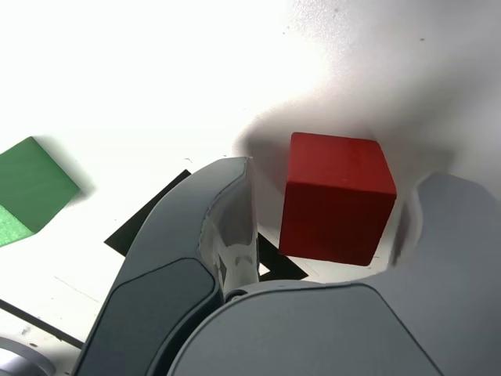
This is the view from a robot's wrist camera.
closer to camera: the red cube at [340, 189] or the green cube at [37, 188]?
The red cube
To pick up the red cube at [340, 189], how wide is it across (meters)?
0.039 metres
